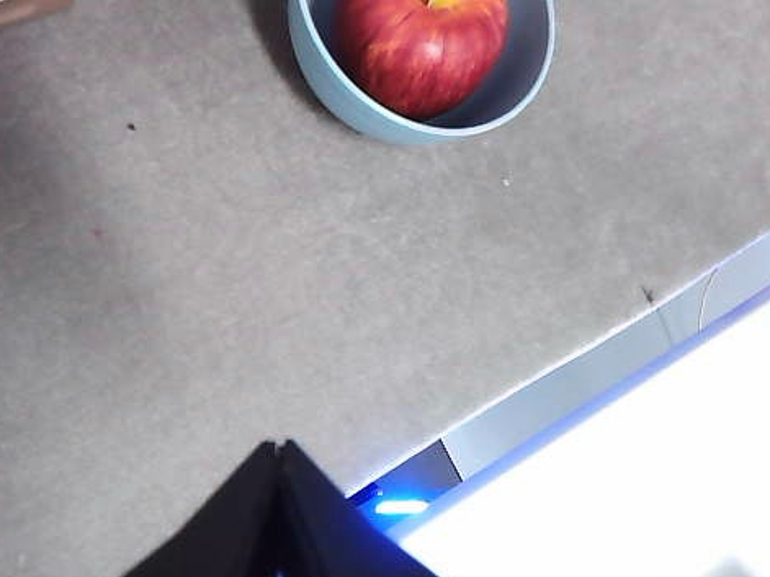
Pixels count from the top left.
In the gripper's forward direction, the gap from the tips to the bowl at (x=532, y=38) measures 238mm.
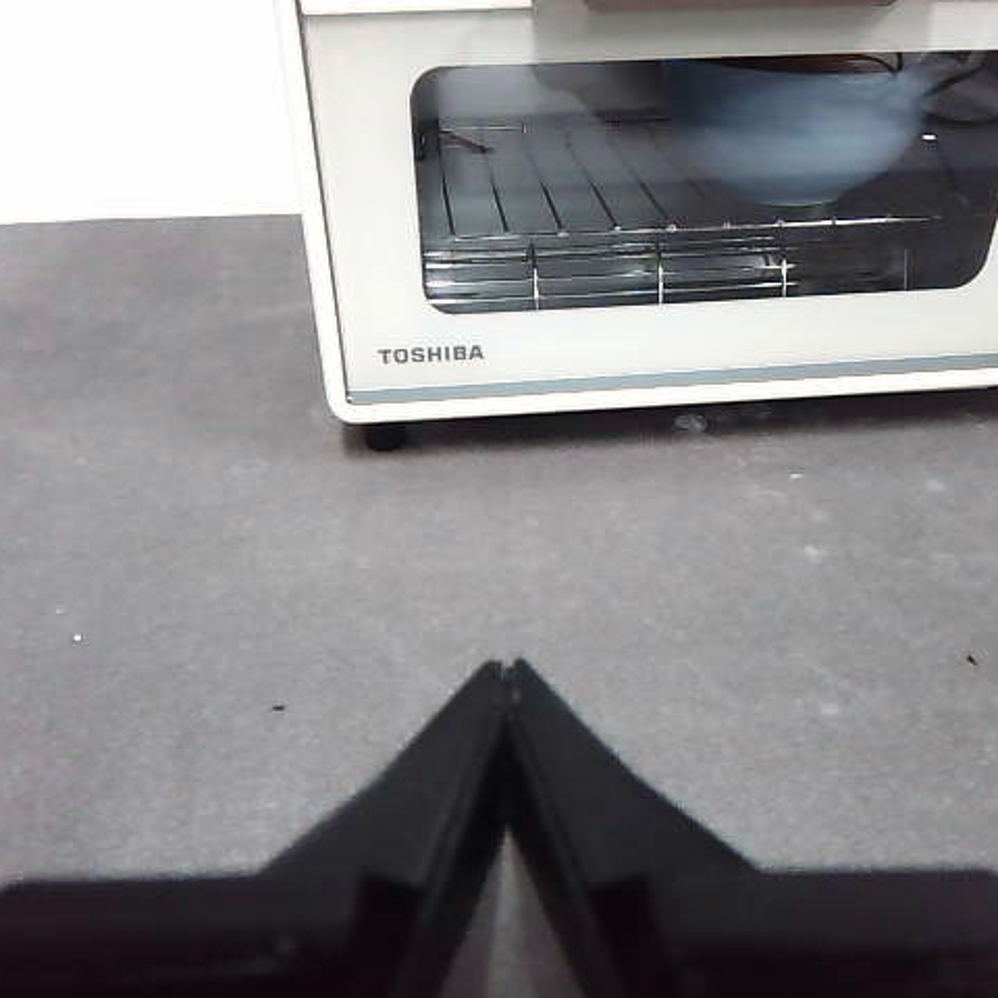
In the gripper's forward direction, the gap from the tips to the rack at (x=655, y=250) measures 256mm.
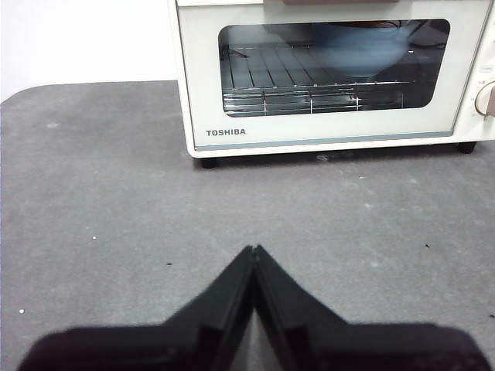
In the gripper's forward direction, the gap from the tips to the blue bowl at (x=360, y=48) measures 248mm.
